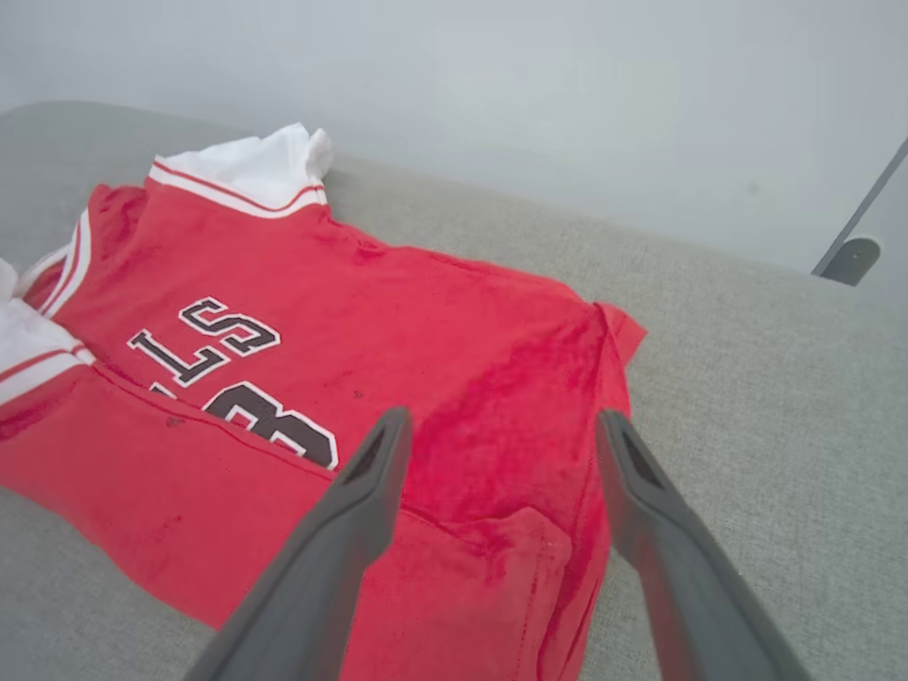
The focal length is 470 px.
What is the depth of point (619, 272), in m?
0.330
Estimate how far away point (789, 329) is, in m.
0.303
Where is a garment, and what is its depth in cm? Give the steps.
Position in the image: (267, 324)
Edge pixels: (184, 611), (402, 246)
Apparent size = sqrt((402 - 184)**2 + (611 - 246)**2) = 425 px
Physical size ~ 23.0 cm
Depth = focal length * physical size / apparent size = 470 * 23.0 / 425 = 25.4 cm
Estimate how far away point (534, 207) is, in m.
0.386
